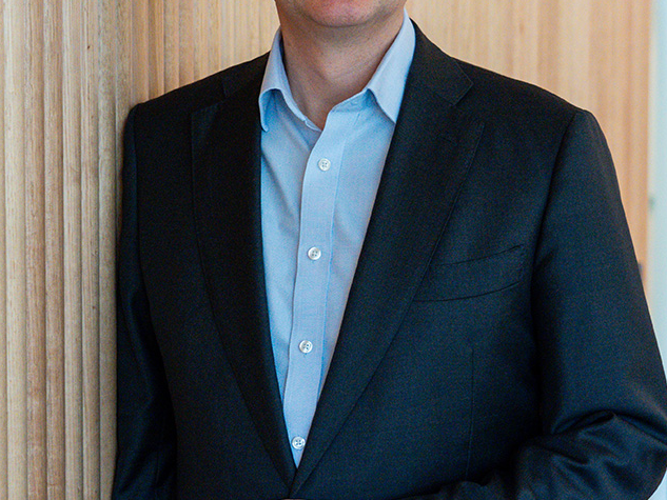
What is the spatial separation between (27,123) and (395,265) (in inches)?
17.5

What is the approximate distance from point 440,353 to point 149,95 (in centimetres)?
50

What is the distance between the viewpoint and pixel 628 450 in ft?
4.39

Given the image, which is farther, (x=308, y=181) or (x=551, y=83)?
(x=551, y=83)

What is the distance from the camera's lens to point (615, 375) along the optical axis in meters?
1.34

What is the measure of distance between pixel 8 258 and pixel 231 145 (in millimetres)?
288

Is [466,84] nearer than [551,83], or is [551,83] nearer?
[466,84]

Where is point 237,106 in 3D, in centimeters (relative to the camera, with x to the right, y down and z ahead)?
(-12, -17, 144)

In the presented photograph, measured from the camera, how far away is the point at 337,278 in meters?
1.39

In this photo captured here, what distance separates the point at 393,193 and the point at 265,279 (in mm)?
180

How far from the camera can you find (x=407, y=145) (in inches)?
54.5

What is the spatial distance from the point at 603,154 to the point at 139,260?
573 millimetres

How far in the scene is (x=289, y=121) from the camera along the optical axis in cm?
146

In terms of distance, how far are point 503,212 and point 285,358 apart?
0.30 meters

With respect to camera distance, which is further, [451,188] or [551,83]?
[551,83]

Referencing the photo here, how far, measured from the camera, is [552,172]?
136 centimetres

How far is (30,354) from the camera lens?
1383 millimetres

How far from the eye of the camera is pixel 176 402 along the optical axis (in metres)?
1.44

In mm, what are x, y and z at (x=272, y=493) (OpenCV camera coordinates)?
(-69, 272, 1360)

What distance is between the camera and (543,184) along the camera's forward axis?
4.45 ft

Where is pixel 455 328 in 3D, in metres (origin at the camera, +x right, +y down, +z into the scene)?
(0.14, 0.09, 1.35)
